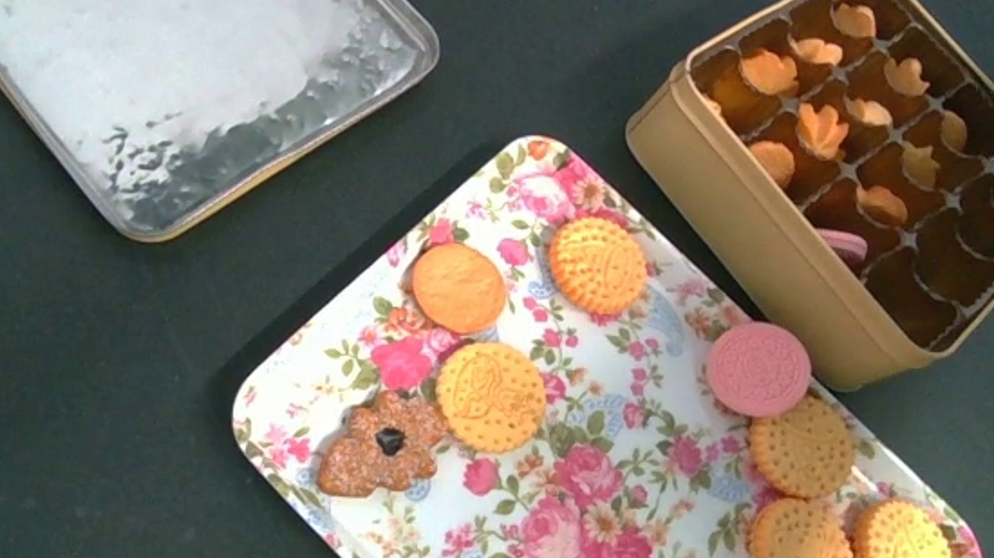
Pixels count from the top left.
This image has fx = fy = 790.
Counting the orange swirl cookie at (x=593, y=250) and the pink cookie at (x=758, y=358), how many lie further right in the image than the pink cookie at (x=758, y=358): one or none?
None
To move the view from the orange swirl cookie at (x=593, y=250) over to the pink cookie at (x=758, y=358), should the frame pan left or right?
Right
